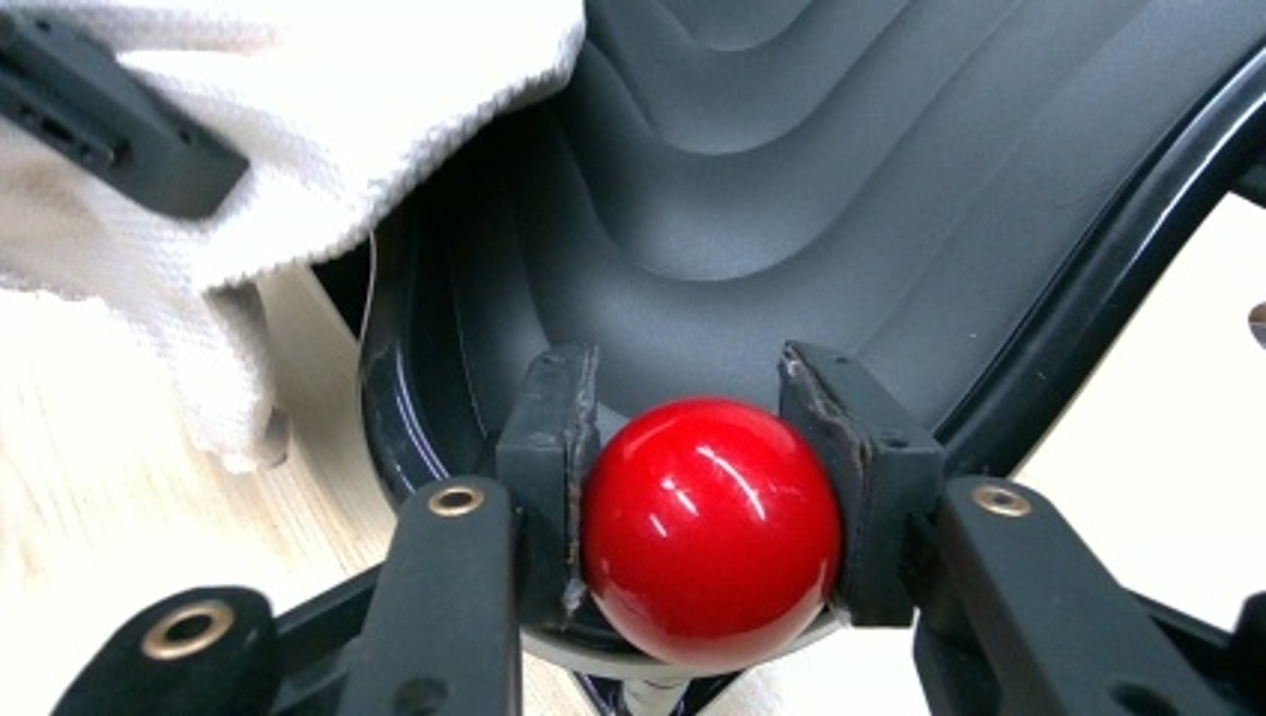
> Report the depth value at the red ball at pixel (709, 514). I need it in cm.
7.3
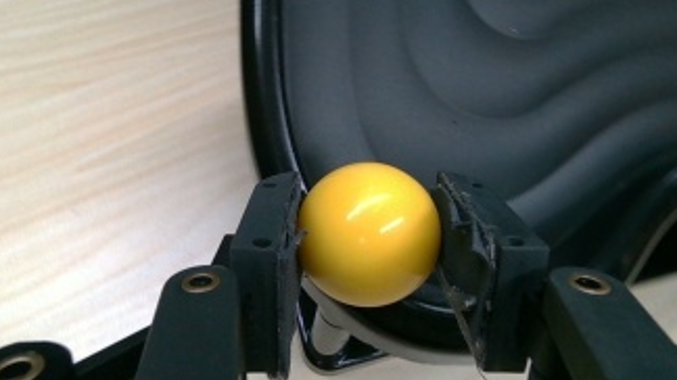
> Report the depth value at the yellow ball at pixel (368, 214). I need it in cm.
9.2
